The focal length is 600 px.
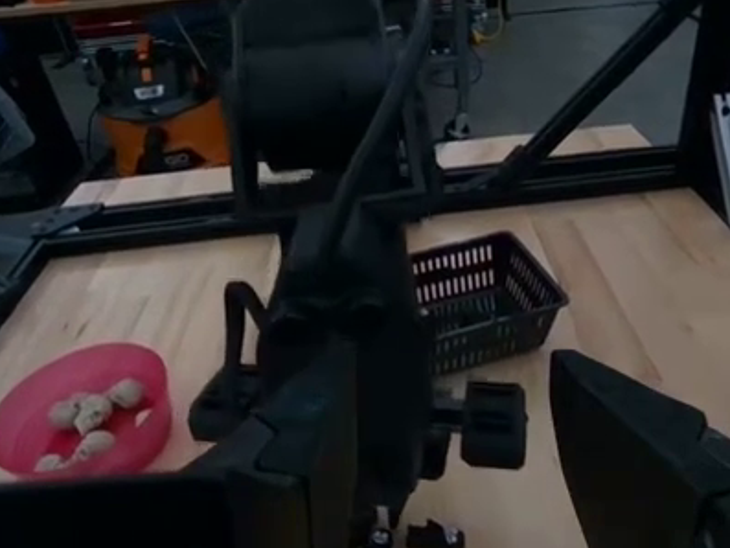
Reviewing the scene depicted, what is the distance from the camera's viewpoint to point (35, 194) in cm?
261.8

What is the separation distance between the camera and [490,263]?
0.529 metres

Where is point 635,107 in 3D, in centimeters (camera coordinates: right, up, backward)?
(125.0, 77.2, -263.0)

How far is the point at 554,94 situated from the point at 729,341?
2.792m

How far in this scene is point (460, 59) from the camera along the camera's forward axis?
291.3 centimetres

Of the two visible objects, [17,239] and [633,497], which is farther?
[17,239]

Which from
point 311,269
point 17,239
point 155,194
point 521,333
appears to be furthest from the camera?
point 17,239

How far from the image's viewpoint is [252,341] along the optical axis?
53.0 centimetres

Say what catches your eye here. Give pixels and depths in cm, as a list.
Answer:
- pink bowl [79, 422]: 45.7 cm

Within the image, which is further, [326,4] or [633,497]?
[326,4]

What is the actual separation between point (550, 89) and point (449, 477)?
119.03 inches

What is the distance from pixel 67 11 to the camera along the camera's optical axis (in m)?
2.474

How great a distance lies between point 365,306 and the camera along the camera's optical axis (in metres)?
0.195

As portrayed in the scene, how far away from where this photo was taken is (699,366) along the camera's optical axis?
431 millimetres

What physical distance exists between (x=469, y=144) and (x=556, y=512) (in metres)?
0.539

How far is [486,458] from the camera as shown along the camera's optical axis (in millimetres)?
292

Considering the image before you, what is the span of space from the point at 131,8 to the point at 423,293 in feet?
8.334

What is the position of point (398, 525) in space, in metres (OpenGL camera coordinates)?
(0.021, -0.154, -0.363)
